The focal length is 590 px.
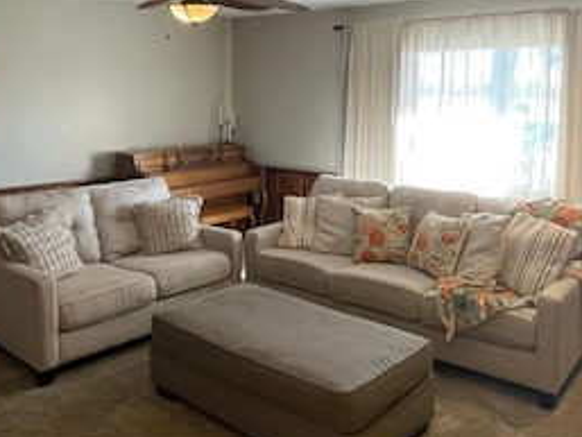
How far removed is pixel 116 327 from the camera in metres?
3.47

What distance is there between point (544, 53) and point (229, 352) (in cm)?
310

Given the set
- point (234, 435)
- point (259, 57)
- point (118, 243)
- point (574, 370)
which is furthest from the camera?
point (259, 57)

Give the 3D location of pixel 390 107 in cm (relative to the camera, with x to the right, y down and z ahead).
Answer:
(86, -98, 495)

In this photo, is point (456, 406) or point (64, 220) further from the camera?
point (64, 220)

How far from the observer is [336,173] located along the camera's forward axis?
5.42 m

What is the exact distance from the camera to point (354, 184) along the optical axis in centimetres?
430

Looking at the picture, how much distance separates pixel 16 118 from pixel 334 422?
3641 millimetres

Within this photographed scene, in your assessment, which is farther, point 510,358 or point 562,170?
point 562,170

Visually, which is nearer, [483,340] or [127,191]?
[483,340]

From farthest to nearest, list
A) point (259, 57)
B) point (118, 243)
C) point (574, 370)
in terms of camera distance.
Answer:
point (259, 57)
point (118, 243)
point (574, 370)

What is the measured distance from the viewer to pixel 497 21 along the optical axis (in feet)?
14.0

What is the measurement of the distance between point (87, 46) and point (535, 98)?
3.70 meters

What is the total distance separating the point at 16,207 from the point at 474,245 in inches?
109

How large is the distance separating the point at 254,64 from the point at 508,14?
8.64 feet

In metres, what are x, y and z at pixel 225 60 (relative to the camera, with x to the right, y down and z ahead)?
(-0.70, -1.72, 6.10)

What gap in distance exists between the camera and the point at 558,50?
13.3ft

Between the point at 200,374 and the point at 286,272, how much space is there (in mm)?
1226

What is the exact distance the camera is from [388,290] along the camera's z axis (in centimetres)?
345

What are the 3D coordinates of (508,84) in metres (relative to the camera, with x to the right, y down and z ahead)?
(1.64, -1.03, 4.30)

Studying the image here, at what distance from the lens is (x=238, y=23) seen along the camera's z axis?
19.7 feet

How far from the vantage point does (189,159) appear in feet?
18.4

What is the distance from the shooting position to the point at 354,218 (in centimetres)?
404
